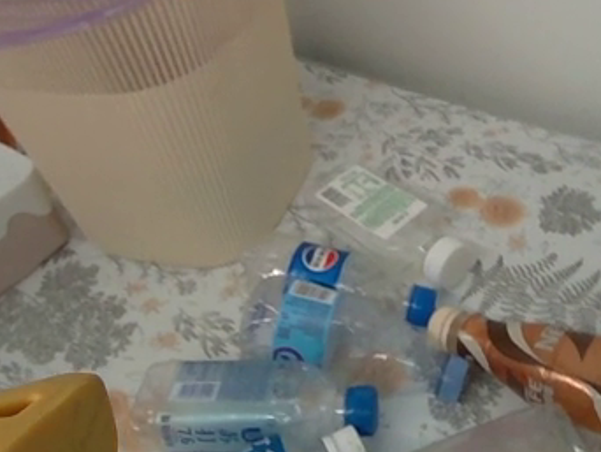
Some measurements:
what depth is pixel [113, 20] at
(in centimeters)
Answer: Around 46.1 centimeters.
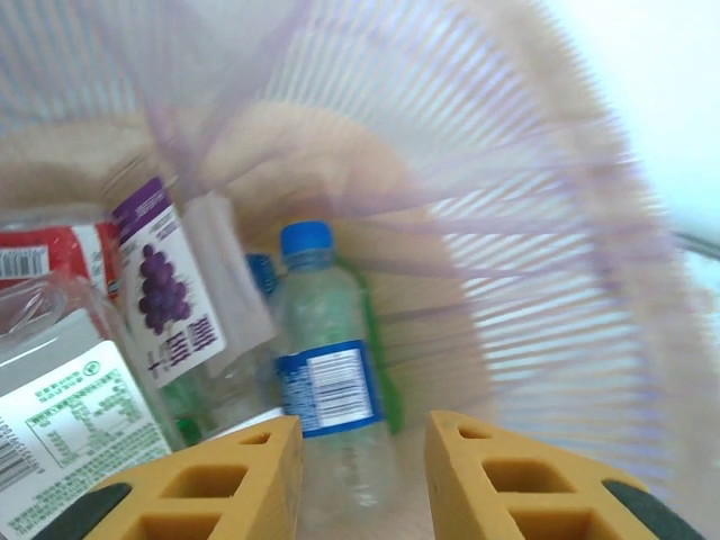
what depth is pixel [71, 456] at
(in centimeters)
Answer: Around 14.1 centimeters.
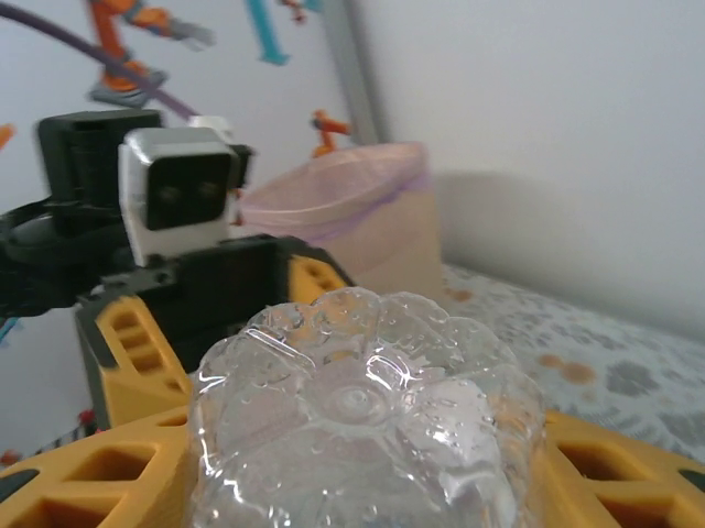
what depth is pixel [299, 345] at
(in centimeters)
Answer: Around 7.3 centimeters.
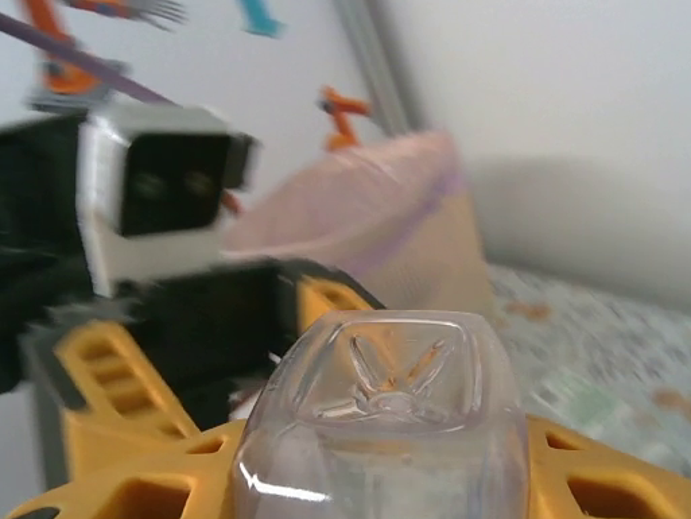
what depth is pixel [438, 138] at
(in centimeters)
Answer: Around 59.7 centimeters.
